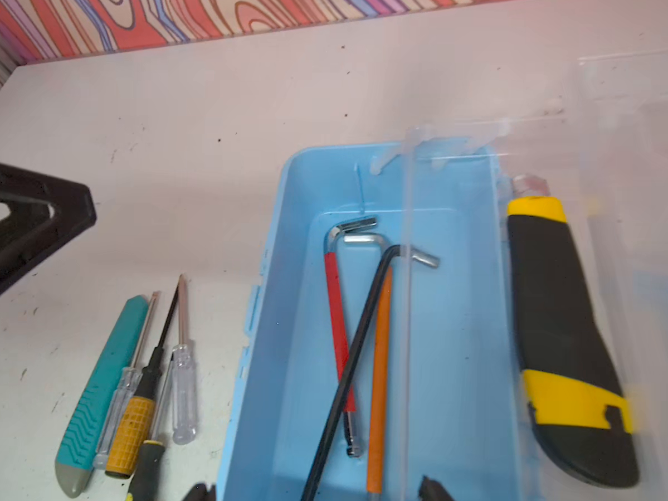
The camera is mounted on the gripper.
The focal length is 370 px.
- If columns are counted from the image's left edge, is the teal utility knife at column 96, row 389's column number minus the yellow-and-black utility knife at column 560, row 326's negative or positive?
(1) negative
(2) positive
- 1
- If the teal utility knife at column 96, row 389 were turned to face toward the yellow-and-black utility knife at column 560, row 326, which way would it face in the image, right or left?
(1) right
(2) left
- 1
